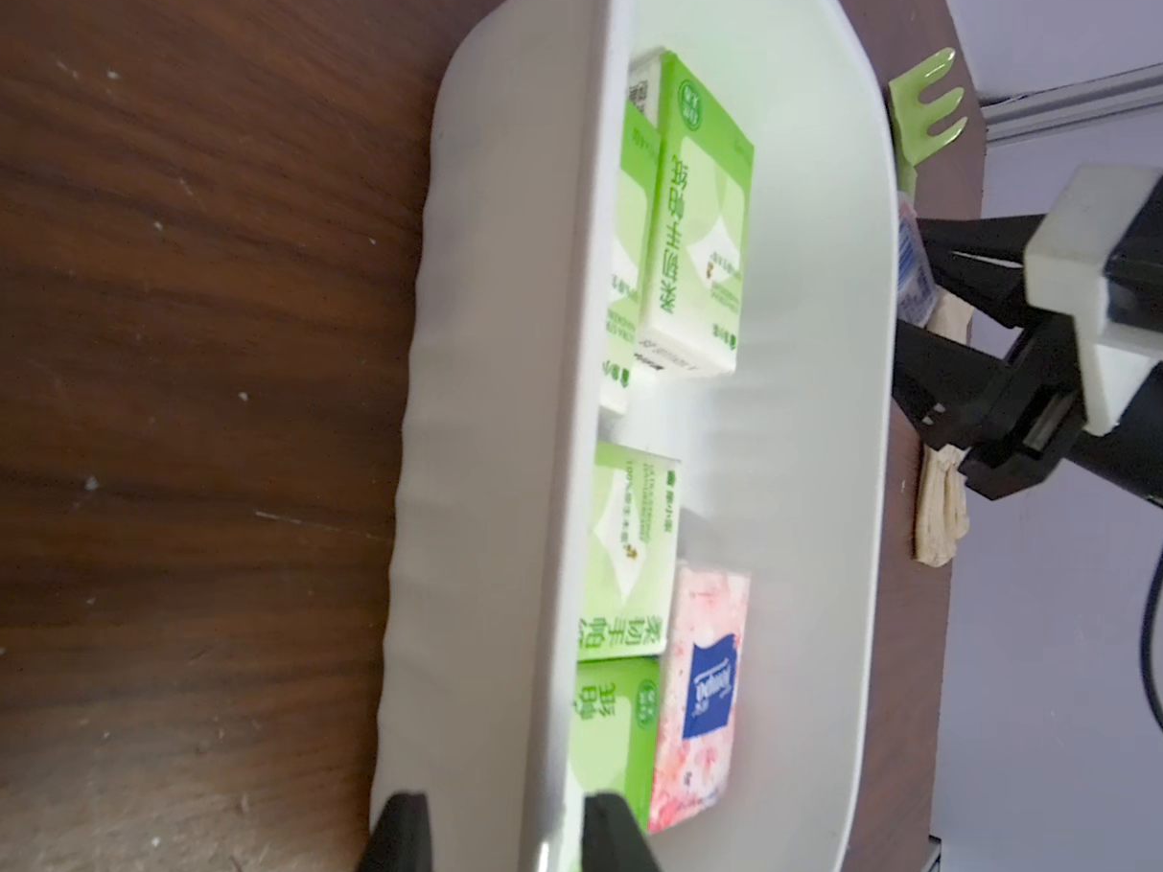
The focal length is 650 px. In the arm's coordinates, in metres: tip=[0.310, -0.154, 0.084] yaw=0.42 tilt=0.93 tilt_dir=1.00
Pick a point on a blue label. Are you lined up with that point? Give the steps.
Blue label: at (716, 661)
Where the gripper would land if lowered straight down: (517, 794)
Offset right in the image ≈ 0.124 m
Offset up in the image ≈ -0.021 m (measured parallel to the ground, though from here the point appears above the landing spot)
Image right, in the arm's axes = (cos(yaw), sin(yaw)) = (cos(0.42), sin(0.42)) = (0.913, 0.408)
Image up, in the arm's axes = (-sin(yaw), cos(yaw)) = (-0.408, 0.913)
Move = offset right * image right + offset up * image up = 0.124 * (0.913, 0.408) + (-0.021) * (-0.408, 0.913) = (0.122, 0.031) m
Goal = tip + move = (0.310, -0.154) + (0.122, 0.031) = (0.432, -0.123) m
Distance to move = sqrt(0.122^2 + 0.031^2) = 0.126 m
Lined up (within 0.02 m)? 0.126 >= 0.02, so no
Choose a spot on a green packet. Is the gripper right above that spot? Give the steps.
Green packet: at (639, 166)
Where the gripper would land if lowered straight down: (517, 794)
Offset right in the image ≈ 0.077 m
Offset up in the image ≈ 0.114 m
Image right, in the arm's axes = (cos(yaw), sin(yaw)) = (cos(0.42), sin(0.42)) = (0.913, 0.408)
Image up, in the arm's axes = (-sin(yaw), cos(yaw)) = (-0.408, 0.913)
Move = offset right * image right + offset up * image up = 0.077 * (0.913, 0.408) + 0.114 * (-0.408, 0.913) = (0.024, 0.135) m
Goal = tip + move = (0.310, -0.154) + (0.024, 0.135) = (0.334, -0.019) m
Distance to move = sqrt(0.024^2 + 0.135^2) = 0.137 m
Lined up (within 0.02 m)? 0.137 >= 0.02, so no
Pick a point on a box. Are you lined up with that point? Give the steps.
Box: at (690, 286)
Where the gripper would land if lowered straight down: (517, 794)
Offset right in the image ≈ 0.100 m
Offset up in the image ≈ 0.088 m
Image right, in the arm's axes = (cos(yaw), sin(yaw)) = (cos(0.42), sin(0.42)) = (0.913, 0.408)
Image up, in the arm's axes = (-sin(yaw), cos(yaw)) = (-0.408, 0.913)
Move = offset right * image right + offset up * image up = 0.100 * (0.913, 0.408) + 0.088 * (-0.408, 0.913) = (0.055, 0.121) m
Goal = tip + move = (0.310, -0.154) + (0.055, 0.121) = (0.365, -0.033) m
Distance to move = sqrt(0.055^2 + 0.121^2) = 0.133 m
Lined up (within 0.02 m)? 0.133 >= 0.02, so no
